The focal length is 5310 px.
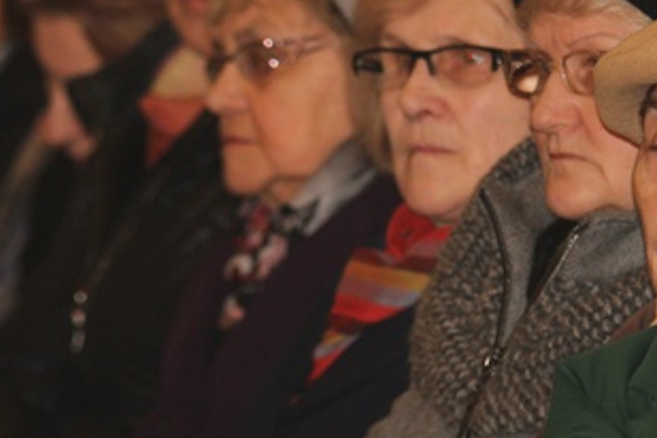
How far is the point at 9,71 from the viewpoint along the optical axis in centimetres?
1081

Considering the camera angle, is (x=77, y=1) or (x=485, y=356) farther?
(x=77, y=1)

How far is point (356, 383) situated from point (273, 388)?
0.27m

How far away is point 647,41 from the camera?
5596 mm

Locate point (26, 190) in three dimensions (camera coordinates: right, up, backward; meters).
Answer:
(-0.58, 0.05, -10.17)

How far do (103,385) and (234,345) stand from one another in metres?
1.28

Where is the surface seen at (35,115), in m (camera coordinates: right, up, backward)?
(-0.59, 0.21, -10.63)

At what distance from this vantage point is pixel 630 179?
6.17 meters

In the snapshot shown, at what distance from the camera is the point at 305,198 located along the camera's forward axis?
25.5 ft

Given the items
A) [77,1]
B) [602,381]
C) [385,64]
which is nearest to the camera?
[602,381]

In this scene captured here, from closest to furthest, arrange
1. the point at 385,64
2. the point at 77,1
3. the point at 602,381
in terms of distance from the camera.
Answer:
the point at 602,381
the point at 385,64
the point at 77,1

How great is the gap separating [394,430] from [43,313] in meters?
2.81

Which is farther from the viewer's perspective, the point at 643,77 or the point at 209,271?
the point at 209,271

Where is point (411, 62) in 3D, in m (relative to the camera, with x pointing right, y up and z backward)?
(0.11, 0.21, -6.99)

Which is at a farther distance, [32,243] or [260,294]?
[32,243]

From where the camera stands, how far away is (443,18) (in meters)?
6.93

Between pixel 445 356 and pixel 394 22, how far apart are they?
35.5 inches

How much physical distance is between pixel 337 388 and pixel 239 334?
607 mm

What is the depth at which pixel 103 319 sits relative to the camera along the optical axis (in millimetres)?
8726

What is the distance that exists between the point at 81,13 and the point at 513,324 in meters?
3.71

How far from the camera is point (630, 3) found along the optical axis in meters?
6.19

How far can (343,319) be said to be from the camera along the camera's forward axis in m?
7.15

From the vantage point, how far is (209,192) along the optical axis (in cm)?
864
